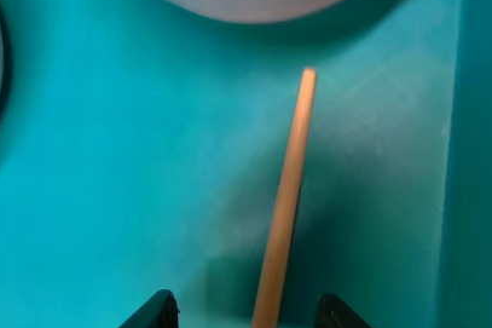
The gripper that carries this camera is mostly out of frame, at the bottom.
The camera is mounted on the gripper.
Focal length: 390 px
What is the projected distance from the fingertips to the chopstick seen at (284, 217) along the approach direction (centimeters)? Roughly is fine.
Around 3 cm.

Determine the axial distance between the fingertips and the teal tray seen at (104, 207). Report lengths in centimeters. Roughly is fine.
Around 4 cm.

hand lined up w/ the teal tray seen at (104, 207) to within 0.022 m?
No.

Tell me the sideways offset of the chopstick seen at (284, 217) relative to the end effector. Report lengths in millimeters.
Right: 12 mm.

